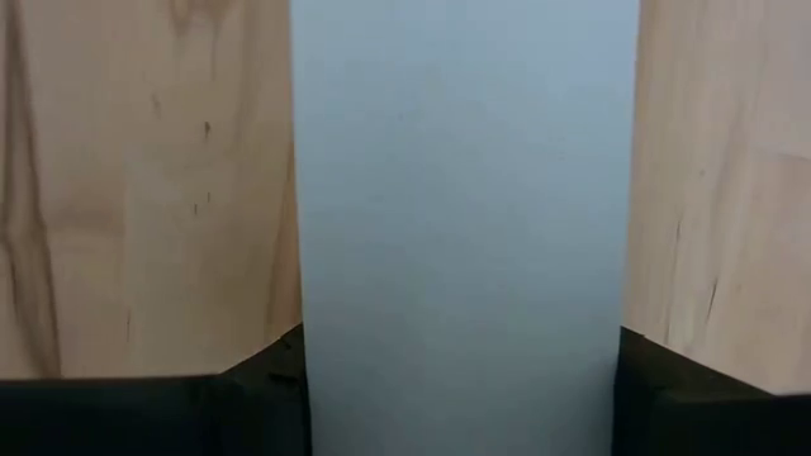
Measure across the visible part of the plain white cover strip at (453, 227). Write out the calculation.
True size ≈ 4.8 cm
Opposite edges: (300, 227), (625, 227)
Apparent size = 625 - 300 = 325 px
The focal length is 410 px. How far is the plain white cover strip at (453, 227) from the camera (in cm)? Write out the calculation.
Distance = focal length * true size / apparent size = 410 * 4.8 / 325 = 6.1 cm
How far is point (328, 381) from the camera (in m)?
0.064
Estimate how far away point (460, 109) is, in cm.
5.8
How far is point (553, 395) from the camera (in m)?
0.066
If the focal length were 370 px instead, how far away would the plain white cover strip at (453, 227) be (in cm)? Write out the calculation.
Distance = focal length * true size / apparent size = 370 * 4.8 / 325 = 5.5 cm
